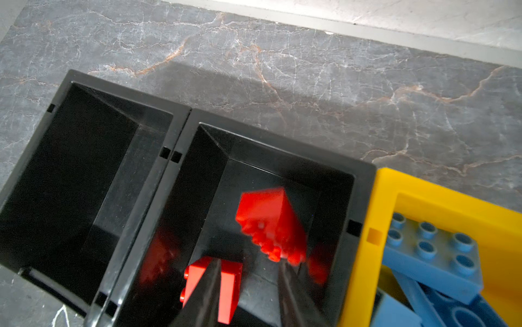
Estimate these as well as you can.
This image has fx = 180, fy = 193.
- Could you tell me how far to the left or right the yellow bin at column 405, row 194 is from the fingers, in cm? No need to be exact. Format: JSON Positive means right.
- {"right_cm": 8}
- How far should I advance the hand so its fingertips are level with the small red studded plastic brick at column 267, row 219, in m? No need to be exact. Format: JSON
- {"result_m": 0.02}
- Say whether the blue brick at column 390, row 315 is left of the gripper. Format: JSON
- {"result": false}
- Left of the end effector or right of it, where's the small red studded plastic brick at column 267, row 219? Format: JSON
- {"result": "right"}
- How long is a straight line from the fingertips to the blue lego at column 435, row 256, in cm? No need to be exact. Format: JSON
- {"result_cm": 11}
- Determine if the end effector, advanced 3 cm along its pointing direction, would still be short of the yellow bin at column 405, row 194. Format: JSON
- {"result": false}
